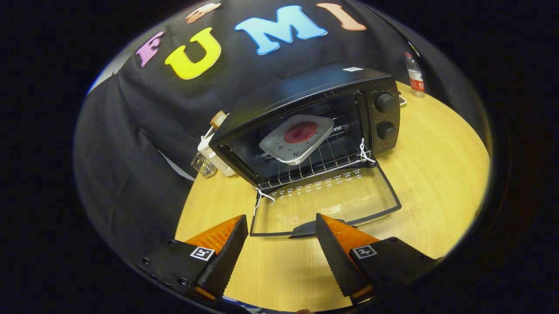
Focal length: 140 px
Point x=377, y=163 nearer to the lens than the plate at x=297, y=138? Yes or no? Yes.
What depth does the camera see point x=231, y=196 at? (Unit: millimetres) 402 mm.
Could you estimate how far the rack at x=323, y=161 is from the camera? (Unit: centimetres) 27.4 cm.
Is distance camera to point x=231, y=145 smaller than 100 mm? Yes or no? No.
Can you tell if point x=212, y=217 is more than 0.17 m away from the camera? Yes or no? Yes.
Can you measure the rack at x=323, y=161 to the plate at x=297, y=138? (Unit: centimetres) 8.2 cm.
